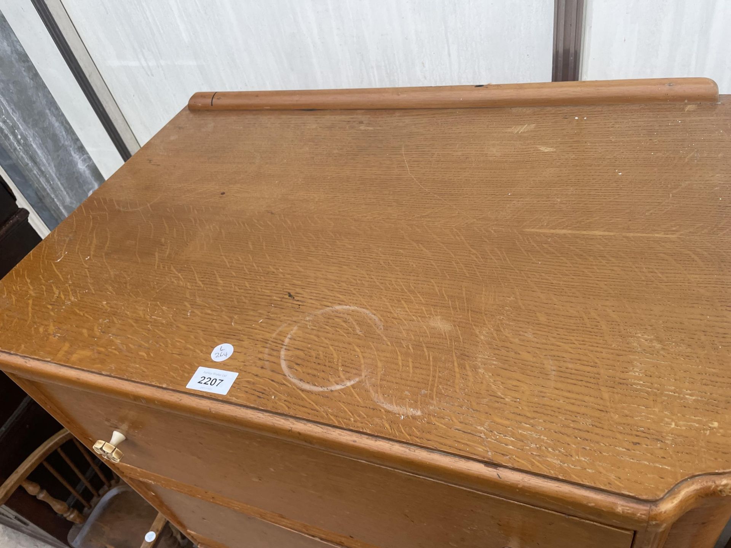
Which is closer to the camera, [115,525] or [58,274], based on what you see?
[58,274]

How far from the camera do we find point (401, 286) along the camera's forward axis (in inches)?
20.9

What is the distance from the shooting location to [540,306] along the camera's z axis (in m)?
0.48

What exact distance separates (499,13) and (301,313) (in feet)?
2.05

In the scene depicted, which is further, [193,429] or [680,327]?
[193,429]

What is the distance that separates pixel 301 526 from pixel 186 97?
0.96m

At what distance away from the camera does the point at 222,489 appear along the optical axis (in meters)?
0.69

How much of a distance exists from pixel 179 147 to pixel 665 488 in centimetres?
76

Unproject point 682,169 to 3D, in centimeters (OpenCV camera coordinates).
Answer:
(34, -11, 57)

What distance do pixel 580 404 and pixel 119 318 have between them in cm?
46

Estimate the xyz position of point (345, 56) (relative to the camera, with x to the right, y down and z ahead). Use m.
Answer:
(-0.04, -0.41, 0.99)

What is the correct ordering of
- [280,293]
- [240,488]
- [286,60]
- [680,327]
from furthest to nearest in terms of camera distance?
1. [286,60]
2. [240,488]
3. [280,293]
4. [680,327]

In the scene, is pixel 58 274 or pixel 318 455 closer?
pixel 318 455

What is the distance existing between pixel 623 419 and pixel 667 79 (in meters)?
0.49

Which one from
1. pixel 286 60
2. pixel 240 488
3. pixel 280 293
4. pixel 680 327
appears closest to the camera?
pixel 680 327

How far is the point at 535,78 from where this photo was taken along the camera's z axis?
898mm

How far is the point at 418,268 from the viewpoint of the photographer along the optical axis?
1.78 feet

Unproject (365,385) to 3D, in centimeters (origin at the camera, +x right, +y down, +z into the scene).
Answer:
(0, 10, 46)

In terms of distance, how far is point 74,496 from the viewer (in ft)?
3.67

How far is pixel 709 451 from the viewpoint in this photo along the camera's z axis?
1.20ft

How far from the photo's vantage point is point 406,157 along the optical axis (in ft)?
2.29

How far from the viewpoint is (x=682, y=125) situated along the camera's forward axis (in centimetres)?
63

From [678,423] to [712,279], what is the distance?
0.15 m
